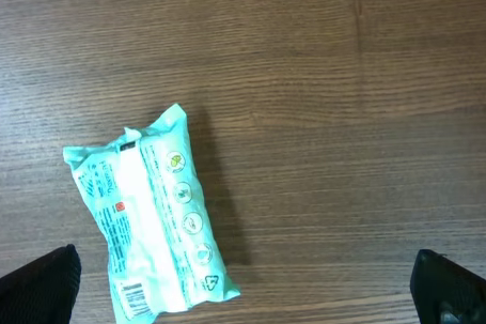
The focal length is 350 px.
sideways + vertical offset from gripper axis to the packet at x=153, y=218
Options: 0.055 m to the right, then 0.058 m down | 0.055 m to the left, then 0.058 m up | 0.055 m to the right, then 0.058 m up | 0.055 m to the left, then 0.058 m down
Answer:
0.055 m to the left, then 0.058 m down
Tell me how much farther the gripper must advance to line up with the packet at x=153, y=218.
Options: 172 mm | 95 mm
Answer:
95 mm
